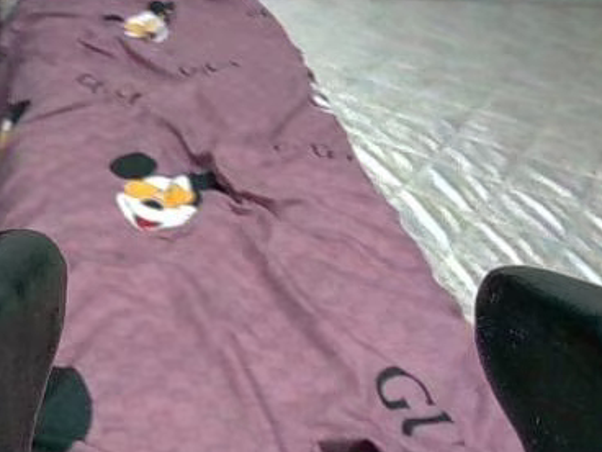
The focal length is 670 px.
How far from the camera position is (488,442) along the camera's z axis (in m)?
0.490

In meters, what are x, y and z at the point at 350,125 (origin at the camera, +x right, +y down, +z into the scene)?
(0.067, -0.139, 0.932)

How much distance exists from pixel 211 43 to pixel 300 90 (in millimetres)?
182

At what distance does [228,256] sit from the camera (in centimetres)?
63.4

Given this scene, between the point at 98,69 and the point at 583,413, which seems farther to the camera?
the point at 98,69

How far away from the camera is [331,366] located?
0.536 metres

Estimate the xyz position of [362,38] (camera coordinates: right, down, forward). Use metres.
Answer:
(0.108, -0.341, 1.227)

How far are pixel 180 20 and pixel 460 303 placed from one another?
67.0 centimetres

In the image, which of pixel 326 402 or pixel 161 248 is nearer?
pixel 326 402

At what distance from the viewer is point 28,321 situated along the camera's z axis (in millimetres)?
81

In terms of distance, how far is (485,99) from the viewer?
107.5cm

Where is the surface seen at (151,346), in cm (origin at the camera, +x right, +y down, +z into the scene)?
(-12.1, 9.7, 52.5)

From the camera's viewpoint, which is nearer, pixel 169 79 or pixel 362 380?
pixel 362 380

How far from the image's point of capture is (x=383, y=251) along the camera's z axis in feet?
2.173

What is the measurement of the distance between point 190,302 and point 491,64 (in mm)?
843

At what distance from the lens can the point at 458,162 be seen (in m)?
0.888

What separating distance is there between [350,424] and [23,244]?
1.425 ft

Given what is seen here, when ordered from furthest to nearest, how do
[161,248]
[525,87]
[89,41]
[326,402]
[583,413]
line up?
[525,87] > [89,41] > [161,248] > [326,402] > [583,413]

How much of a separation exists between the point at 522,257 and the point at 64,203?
0.489 meters

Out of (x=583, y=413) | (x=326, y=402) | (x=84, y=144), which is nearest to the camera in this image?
(x=583, y=413)

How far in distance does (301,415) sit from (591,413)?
435 mm

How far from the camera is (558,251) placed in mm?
757

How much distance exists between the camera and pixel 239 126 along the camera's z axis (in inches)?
32.03
